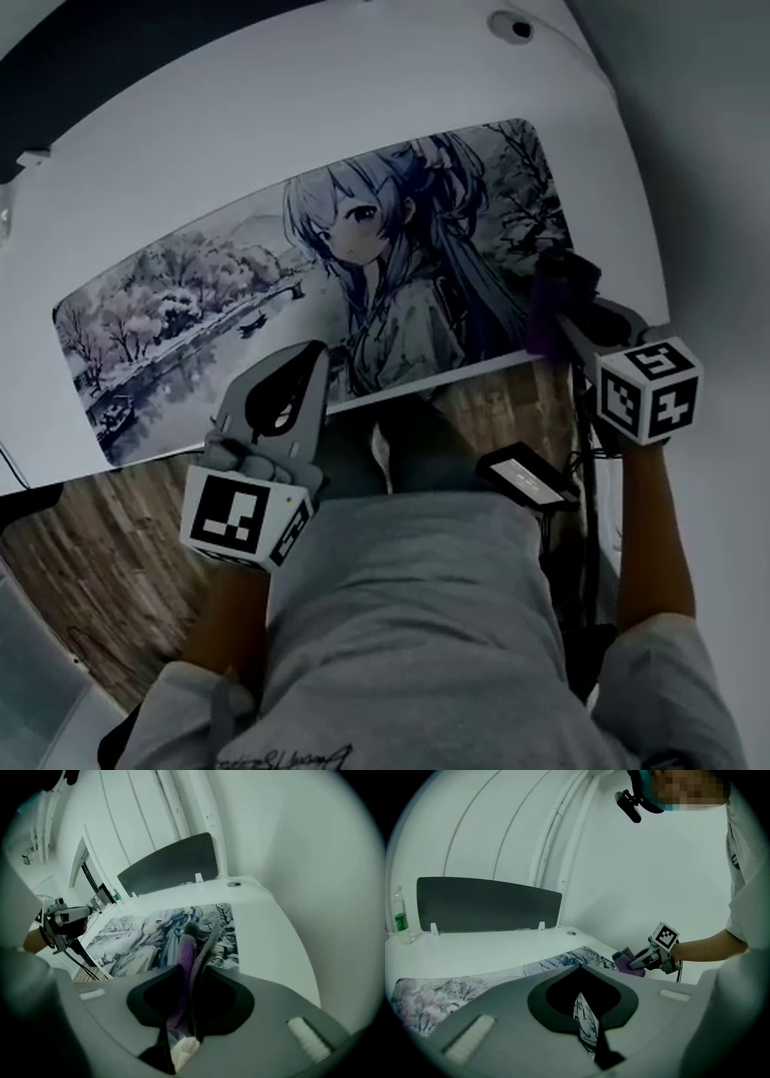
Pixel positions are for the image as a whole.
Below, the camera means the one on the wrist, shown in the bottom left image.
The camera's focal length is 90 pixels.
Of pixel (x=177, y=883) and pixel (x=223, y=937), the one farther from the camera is pixel (x=177, y=883).
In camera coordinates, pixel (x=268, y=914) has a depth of 21 centimetres.
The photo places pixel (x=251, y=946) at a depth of 16 centimetres.
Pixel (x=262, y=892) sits 29 centimetres from the camera.
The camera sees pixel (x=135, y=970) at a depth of 19 centimetres.
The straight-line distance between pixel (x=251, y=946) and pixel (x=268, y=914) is 12 centimetres.
